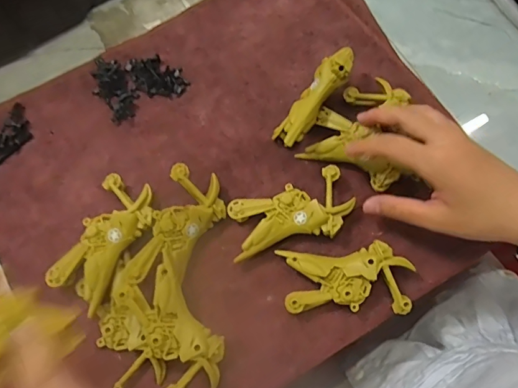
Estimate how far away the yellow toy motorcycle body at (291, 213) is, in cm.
35.9
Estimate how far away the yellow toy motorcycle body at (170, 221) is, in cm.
35.0
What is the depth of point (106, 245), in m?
0.342
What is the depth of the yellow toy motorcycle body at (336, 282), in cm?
34.1
